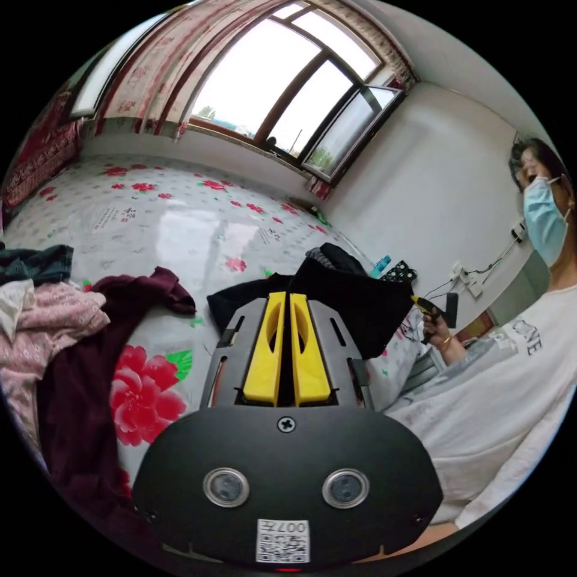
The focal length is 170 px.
Please report the distance between the lens and the spot at column 232, row 216. (Unit: m) -> 0.78 meters
What distance is the spot at column 244, row 163 from the camera at (m)? -> 1.20 meters
Which object, the spot at column 316, row 365 or the spot at column 213, row 167, has more distance to the camera? -> the spot at column 213, row 167
